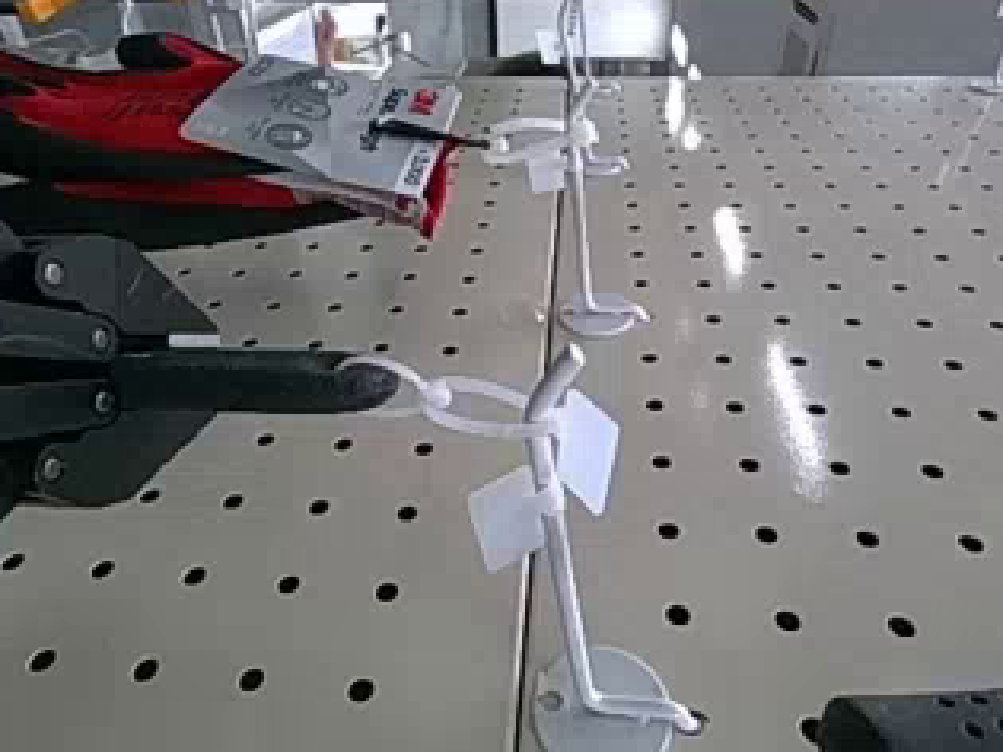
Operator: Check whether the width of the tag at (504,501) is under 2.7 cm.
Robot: yes
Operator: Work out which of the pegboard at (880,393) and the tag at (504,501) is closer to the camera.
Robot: the tag
